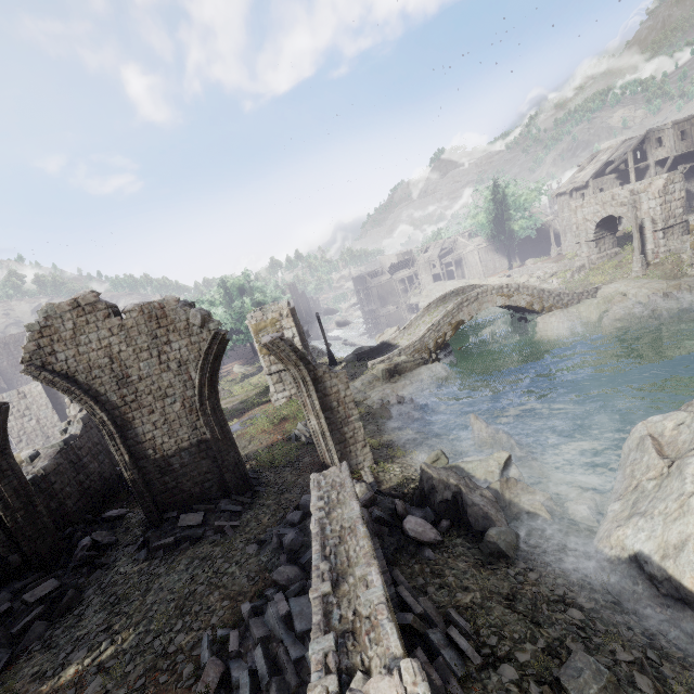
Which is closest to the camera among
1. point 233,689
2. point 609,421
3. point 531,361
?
point 233,689

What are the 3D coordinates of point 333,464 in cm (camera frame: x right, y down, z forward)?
(-48, 414, 1220)

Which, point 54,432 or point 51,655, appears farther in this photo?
point 54,432

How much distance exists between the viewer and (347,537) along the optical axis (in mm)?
5602

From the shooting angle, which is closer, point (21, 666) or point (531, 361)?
point (21, 666)

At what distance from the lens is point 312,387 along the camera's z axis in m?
11.5

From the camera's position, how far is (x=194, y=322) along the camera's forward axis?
10484 millimetres

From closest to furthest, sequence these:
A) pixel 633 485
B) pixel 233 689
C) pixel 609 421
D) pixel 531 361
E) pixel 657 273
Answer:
pixel 233 689 → pixel 633 485 → pixel 609 421 → pixel 531 361 → pixel 657 273

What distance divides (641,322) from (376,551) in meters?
23.8

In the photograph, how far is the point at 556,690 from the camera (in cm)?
502

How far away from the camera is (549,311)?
27328 mm

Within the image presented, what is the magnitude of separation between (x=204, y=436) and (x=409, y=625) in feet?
26.0

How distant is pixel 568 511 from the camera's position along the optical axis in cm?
976

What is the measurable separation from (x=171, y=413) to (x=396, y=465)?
789cm

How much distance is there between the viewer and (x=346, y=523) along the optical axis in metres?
6.02

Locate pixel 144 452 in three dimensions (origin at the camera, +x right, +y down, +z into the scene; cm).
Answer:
(-629, 329, 1079)

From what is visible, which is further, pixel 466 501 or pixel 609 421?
pixel 609 421

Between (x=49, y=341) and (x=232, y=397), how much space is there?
59.5 feet

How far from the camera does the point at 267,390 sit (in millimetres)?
25969

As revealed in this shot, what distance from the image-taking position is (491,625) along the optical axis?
620cm

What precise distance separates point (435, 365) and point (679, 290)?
16398 mm

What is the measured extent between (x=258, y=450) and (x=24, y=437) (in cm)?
2782

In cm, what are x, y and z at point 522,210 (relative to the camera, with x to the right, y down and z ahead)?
(2411, -1874, 4778)
